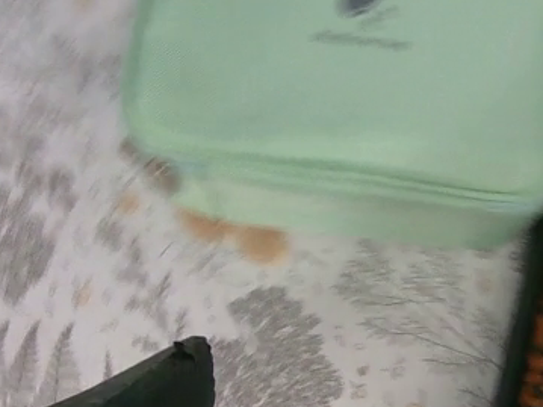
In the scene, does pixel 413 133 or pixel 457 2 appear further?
pixel 457 2

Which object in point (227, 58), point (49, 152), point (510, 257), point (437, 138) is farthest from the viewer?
point (49, 152)

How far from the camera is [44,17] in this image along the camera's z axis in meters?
0.50

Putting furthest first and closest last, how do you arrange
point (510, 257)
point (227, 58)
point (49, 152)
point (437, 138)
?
1. point (49, 152)
2. point (510, 257)
3. point (227, 58)
4. point (437, 138)

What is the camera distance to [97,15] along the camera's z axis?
50.1cm

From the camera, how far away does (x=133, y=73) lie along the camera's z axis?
0.38 m

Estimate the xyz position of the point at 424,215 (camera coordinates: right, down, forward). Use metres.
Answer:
(0.092, 0.007, 0.389)

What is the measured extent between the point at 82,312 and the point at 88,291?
14mm

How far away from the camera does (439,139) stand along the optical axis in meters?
0.36

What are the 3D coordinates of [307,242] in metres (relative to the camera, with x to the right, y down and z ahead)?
(0.025, 0.026, 0.438)

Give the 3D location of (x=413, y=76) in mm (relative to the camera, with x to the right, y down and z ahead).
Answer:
(81, -72, 370)

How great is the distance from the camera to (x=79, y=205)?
0.46 metres

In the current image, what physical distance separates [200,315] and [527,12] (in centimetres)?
27.4

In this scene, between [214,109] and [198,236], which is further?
[198,236]

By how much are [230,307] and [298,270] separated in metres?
0.05

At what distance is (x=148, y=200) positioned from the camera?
0.46 metres

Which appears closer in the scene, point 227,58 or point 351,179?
point 351,179

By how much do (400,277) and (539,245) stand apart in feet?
0.31

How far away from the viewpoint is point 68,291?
1.439 ft

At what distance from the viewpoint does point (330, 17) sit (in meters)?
0.39

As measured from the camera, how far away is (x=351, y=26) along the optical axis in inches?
15.09

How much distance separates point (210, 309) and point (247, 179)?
10.5cm

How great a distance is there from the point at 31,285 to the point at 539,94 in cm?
33.1
